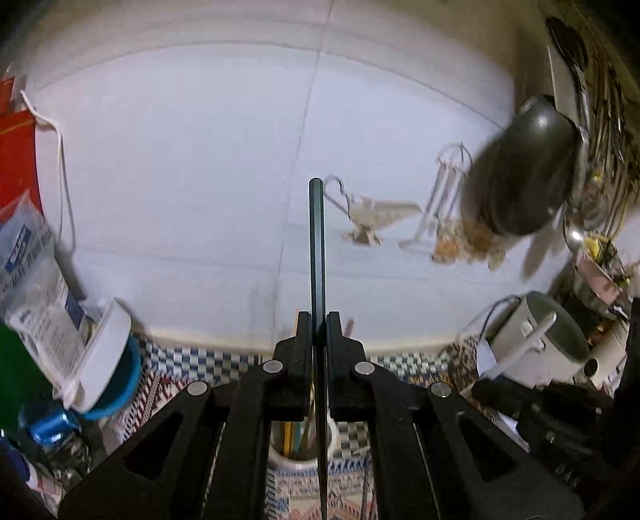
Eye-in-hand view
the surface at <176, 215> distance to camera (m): 0.249
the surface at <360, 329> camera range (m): 0.404
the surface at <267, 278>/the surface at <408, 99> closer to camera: surface at <408, 99>
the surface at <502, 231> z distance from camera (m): 0.285
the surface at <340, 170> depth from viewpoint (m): 0.251
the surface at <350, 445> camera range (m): 0.293
